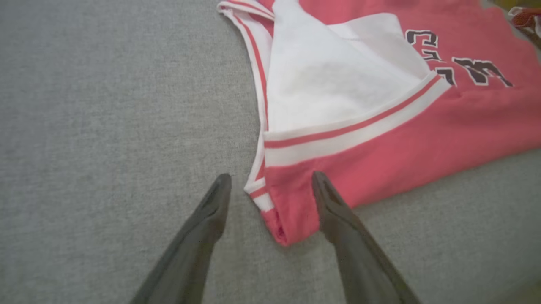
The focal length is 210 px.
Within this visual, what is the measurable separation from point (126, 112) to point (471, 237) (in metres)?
0.238

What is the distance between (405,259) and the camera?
12.1 cm

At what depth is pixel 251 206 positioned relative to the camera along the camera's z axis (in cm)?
11.0

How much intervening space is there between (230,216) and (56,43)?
0.156 metres

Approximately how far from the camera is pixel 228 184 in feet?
0.311

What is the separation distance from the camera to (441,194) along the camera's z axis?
141mm

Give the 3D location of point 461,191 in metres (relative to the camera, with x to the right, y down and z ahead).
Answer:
(0.141, 0.022, 0.146)

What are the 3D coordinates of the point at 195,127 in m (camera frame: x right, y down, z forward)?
(-0.043, -0.019, 0.118)

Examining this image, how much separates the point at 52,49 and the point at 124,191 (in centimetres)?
10.9

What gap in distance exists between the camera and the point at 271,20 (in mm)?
153

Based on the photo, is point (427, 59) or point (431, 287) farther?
point (427, 59)

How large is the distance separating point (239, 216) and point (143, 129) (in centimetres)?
7.1

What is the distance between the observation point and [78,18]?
0.134 metres

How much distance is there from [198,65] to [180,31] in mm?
36

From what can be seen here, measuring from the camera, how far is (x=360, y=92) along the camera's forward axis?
13.6 cm

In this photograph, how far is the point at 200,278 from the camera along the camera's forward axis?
0.212 ft

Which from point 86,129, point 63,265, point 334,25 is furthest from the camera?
point 334,25

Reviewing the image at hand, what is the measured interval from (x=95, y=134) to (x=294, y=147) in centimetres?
10.6

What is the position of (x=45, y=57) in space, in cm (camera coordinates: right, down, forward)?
(-13.8, -6.3, 11.7)

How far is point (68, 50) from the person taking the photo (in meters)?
0.122

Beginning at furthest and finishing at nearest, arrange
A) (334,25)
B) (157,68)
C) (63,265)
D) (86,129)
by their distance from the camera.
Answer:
(334,25) → (157,68) → (86,129) → (63,265)

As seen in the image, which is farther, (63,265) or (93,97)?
(93,97)

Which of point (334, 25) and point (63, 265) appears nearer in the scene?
point (63, 265)
